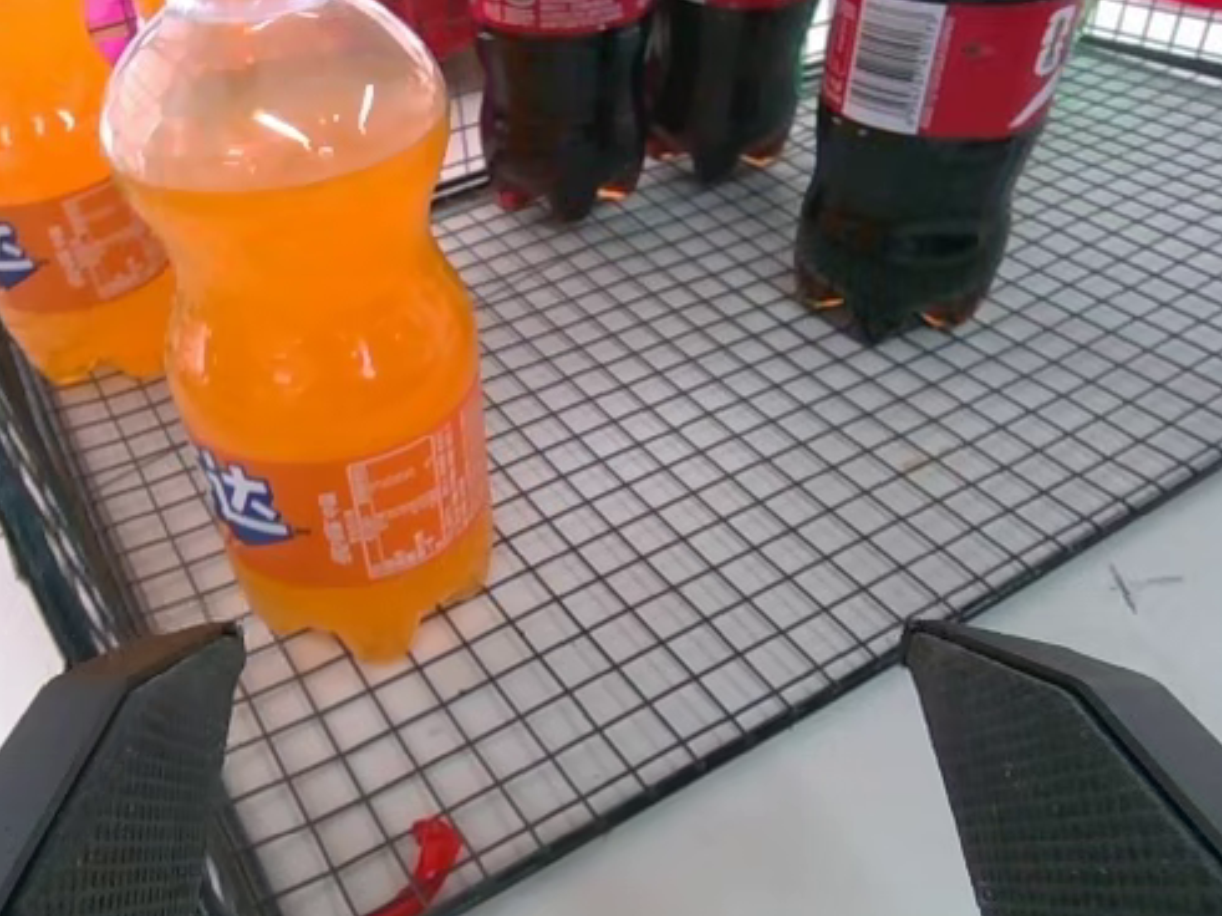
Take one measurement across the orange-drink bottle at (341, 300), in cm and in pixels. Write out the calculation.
True span ≈ 5.6 cm
Endpoints: (169, 323), (463, 285)
Apparent span = √((463 - 169)² + (323 - 285)²) = 296 px
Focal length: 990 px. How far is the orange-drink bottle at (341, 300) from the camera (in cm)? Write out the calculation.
Distance = focal length × true span / apparent span = 990 × 5.6 / 296 = 18.7 cm
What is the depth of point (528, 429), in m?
0.287
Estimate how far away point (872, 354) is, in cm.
29.9
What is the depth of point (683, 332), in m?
0.315
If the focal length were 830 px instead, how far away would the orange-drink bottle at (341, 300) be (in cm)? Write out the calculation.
Distance = focal length × true span / apparent span = 830 × 5.6 / 296 = 15.7 cm
